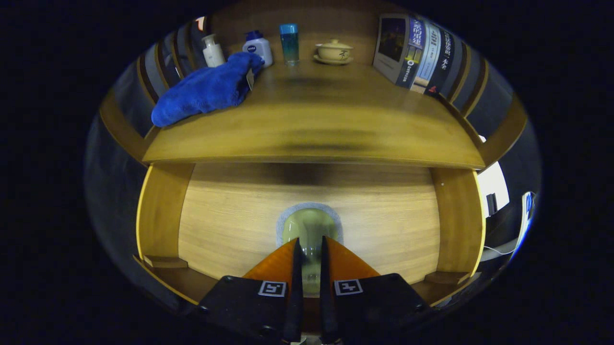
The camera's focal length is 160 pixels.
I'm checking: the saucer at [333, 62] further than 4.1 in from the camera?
yes
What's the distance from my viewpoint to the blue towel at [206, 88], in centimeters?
Approximately 12.0 cm.
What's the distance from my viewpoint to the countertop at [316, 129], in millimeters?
I'd say 143 mm.
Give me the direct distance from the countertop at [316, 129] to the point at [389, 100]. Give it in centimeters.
About 13.2 cm apart.
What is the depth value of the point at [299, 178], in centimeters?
The camera is 25.2 cm from the point at [299, 178].
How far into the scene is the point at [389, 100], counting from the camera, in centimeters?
About 17.6 cm from the camera.
